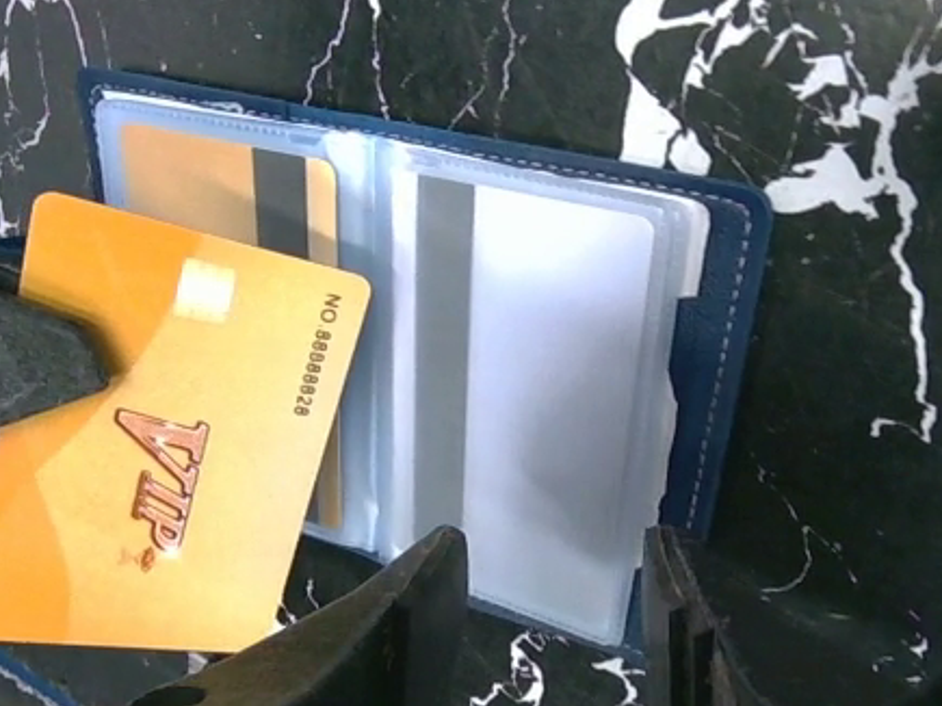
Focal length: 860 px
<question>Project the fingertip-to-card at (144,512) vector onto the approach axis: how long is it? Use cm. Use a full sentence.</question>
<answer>Looking down the gripper's axis, the fingertips are behind the card at (144,512) by 0.9 centimetres.</answer>
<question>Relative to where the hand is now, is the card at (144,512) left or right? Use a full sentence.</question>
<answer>With the gripper as reference, the card at (144,512) sits to the left.</answer>
